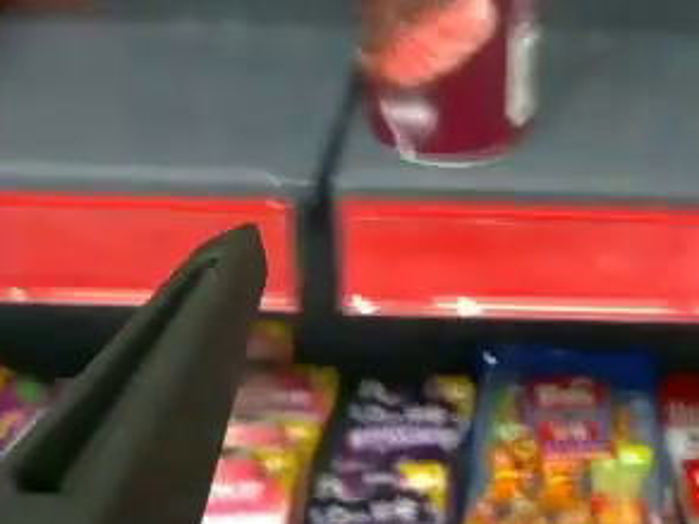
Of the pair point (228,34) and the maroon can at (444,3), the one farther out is point (228,34).
